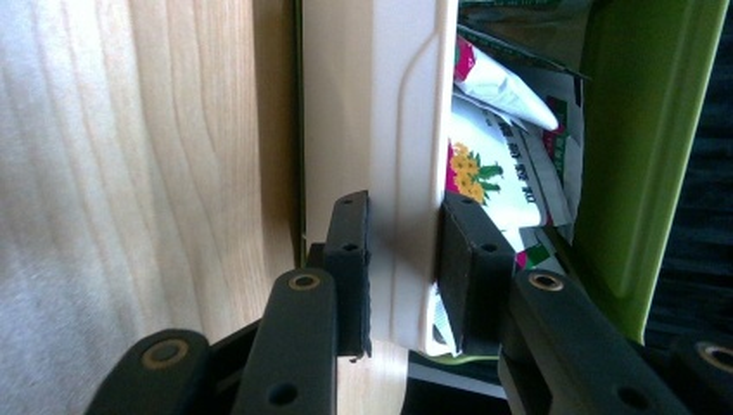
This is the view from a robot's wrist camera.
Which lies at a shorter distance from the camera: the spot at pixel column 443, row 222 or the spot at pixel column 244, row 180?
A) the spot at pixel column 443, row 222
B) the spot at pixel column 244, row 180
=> A)
